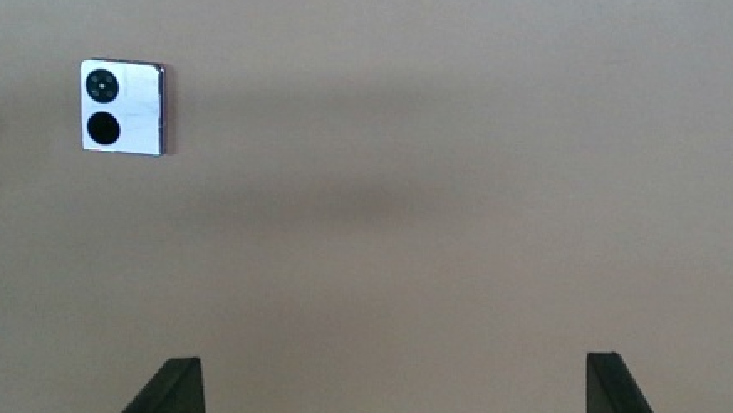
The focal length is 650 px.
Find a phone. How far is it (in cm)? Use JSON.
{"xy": [123, 93], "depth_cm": 58.9}
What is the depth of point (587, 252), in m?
0.611
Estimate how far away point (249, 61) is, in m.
0.593
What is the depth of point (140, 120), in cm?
59.4
